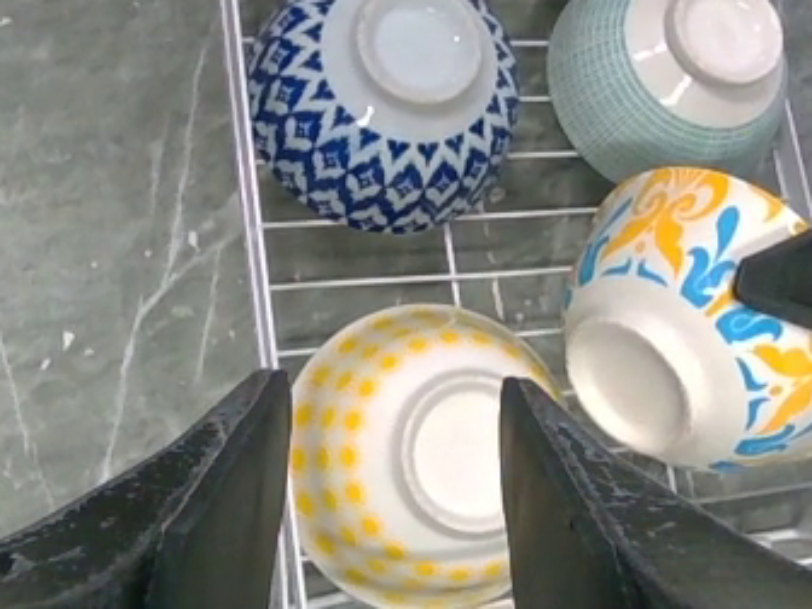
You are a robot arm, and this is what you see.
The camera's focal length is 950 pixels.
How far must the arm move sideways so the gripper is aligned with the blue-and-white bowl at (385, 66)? Left by 9 millimetres
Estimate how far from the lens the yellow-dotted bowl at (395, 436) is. About 324 millimetres
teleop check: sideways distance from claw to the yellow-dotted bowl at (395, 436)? Left by 4 millimetres
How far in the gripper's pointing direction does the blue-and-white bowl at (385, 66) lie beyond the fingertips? About 196 millimetres
